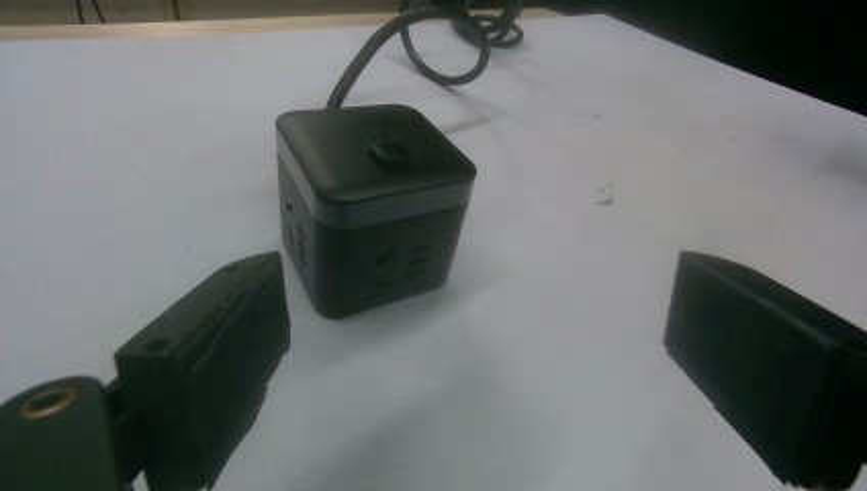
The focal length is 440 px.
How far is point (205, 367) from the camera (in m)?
0.059
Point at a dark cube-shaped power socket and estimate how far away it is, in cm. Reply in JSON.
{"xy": [377, 176], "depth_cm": 14.3}
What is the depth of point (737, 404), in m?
0.073
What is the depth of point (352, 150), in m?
0.152
